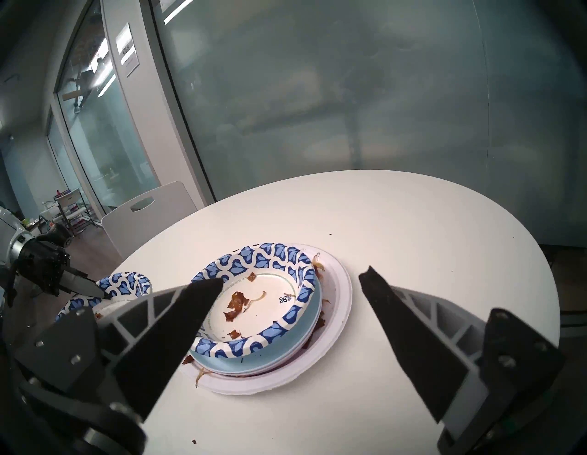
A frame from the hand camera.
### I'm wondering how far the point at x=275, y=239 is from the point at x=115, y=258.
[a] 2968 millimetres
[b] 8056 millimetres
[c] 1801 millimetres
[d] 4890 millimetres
[a]

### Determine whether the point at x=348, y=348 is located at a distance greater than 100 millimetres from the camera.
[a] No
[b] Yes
[b]

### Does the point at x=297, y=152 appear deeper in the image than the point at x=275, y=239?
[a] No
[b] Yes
[b]

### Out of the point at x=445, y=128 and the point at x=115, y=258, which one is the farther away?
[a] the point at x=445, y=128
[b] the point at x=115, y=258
[b]

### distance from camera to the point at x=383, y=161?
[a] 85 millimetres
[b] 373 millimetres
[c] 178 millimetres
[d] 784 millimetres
[d]

